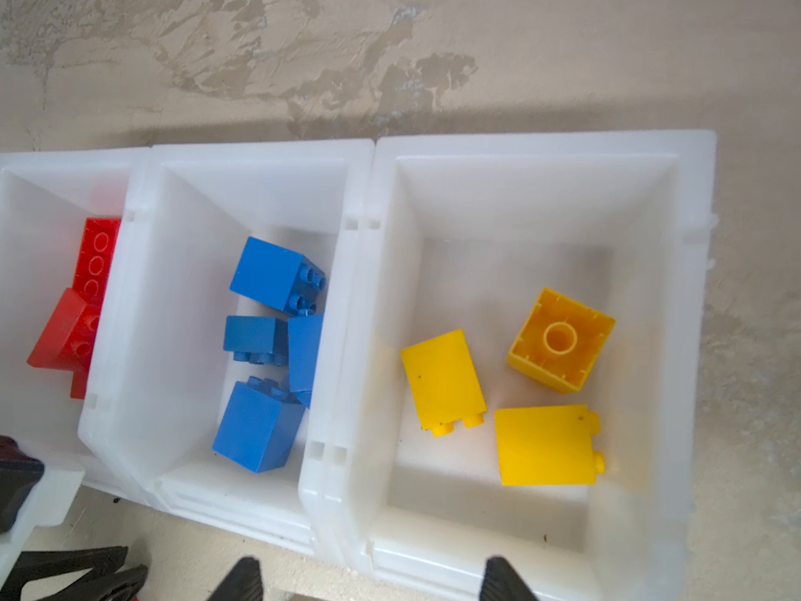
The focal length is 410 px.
If this image loads line by line from the bottom up, which of the yellow lego at pixel (436, 361) or the yellow brick at pixel (548, 454) appears on screen first? Answer: The yellow brick
Assuming grippers parked at each side edge of the image and the closer one picks things up, will the left gripper pick up the small blue brick at pixel (280, 278)? Answer: Yes
If the yellow brick at pixel (548, 454) drifted to the right in the image, would it gain clearance from the small blue brick at pixel (280, 278)? Answer: Yes
